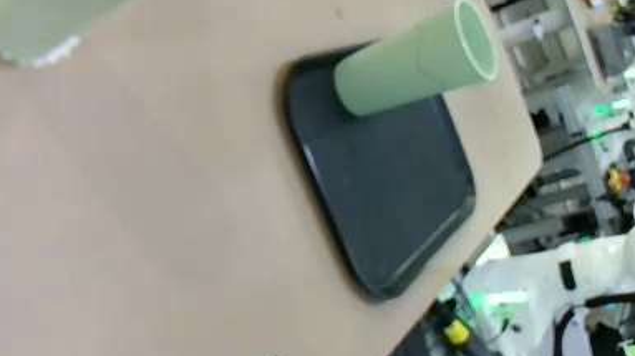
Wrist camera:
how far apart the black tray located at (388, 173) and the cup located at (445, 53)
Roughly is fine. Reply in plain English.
From the black tray located at (388, 173) to the cup located at (445, 53) it is 18 cm.

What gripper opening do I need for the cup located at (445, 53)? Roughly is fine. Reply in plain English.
The cup located at (445, 53) measures 7 cm across.

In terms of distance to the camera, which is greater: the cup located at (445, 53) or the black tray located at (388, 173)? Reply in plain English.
Comparing the black tray located at (388, 173) and the cup located at (445, 53), the more distant object is the black tray.

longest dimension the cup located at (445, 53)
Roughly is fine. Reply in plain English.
In real life, the cup located at (445, 53) is about 17 cm long.

